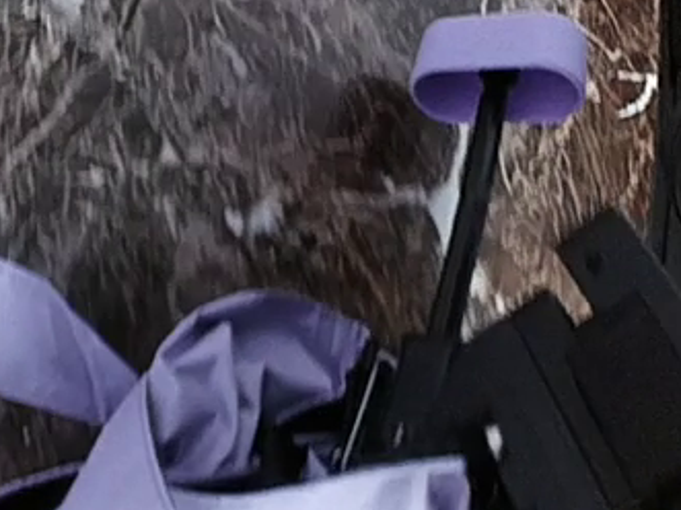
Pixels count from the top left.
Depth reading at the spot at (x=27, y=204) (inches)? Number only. 6.1
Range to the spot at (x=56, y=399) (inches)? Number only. 5.9
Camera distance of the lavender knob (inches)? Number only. 7.4
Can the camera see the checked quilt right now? no
